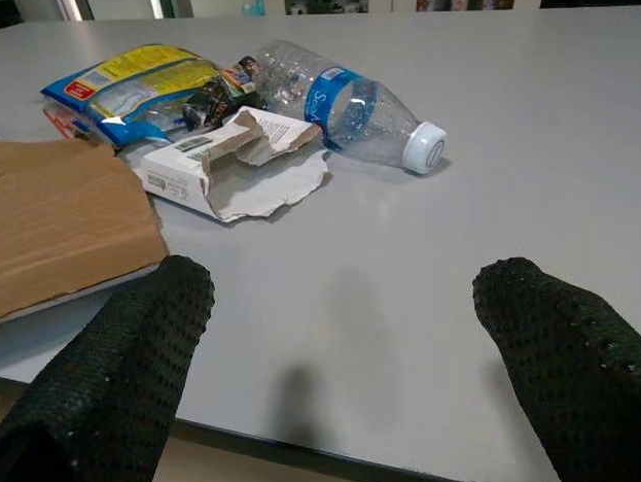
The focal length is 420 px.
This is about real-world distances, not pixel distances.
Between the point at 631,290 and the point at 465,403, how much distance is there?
0.098 metres

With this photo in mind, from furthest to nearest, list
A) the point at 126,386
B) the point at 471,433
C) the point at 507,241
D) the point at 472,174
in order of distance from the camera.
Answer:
the point at 472,174, the point at 507,241, the point at 471,433, the point at 126,386

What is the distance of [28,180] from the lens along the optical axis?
276mm

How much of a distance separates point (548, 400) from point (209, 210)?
0.205 m

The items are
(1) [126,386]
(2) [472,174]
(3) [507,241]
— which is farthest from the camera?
(2) [472,174]

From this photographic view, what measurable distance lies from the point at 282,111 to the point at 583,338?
284mm

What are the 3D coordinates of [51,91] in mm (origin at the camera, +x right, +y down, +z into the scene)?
(-224, -125, 343)

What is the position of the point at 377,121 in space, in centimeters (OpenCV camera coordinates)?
(3.7, -7.9, 27.5)

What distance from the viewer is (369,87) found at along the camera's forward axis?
0.913ft

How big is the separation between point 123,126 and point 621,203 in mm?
338

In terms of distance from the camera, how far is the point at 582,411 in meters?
0.067

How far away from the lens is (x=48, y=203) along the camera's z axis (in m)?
0.256

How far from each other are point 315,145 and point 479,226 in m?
0.134

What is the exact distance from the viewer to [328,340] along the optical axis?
0.176m

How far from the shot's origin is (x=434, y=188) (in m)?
0.259

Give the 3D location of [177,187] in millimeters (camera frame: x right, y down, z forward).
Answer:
(-88, -33, 255)

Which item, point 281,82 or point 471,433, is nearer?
point 471,433

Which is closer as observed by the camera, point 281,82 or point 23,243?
point 23,243

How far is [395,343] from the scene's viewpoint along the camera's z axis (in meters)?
0.172

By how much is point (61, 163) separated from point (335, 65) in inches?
8.09

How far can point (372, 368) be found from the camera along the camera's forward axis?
164 millimetres

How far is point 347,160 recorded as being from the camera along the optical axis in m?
0.297

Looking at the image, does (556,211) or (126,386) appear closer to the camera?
(126,386)
